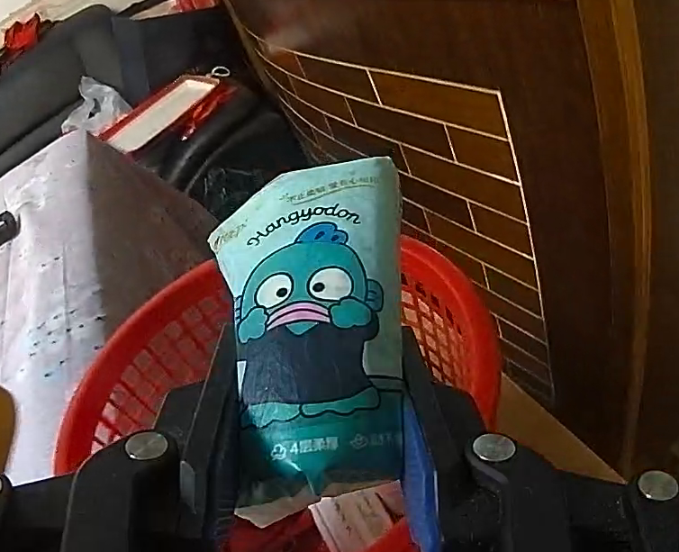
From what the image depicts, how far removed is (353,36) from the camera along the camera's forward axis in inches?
23.44

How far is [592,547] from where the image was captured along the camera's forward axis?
0.068m

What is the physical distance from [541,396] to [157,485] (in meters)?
0.816

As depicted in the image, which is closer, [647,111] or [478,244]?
[647,111]

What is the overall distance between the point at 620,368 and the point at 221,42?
1.247 m

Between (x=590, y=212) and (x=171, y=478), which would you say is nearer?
(x=171, y=478)

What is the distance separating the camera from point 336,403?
0.093 metres

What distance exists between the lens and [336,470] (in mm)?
90

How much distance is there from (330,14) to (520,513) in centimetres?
63.5

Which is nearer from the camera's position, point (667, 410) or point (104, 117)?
point (667, 410)

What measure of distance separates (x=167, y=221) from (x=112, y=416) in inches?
24.36

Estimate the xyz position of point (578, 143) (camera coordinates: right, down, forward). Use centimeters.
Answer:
(20.1, -10.5, 42.2)

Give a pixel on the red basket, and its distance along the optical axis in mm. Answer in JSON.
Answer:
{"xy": [134, 377], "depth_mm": 291}

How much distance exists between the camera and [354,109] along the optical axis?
72.7 cm

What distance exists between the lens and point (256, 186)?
3.724 ft

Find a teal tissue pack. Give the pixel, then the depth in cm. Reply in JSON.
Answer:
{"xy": [319, 305], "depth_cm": 10.2}

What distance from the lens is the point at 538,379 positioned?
0.771 m

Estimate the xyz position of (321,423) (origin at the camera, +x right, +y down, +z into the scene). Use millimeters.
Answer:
(-3, 25, 92)

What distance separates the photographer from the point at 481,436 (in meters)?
0.083
